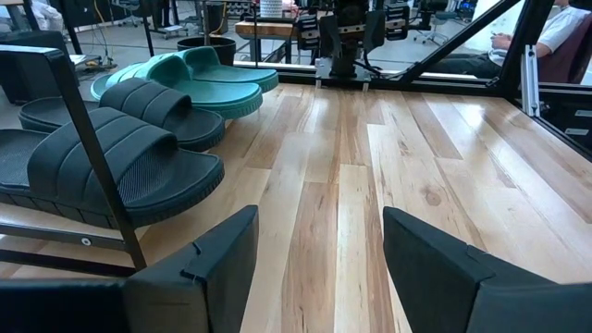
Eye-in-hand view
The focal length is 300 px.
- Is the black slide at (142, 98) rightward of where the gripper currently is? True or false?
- False.
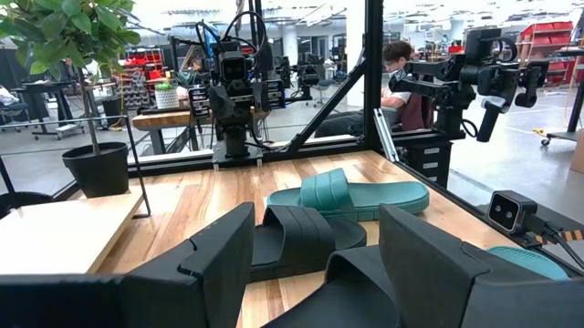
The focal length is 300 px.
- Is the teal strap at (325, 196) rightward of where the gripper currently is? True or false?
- True.
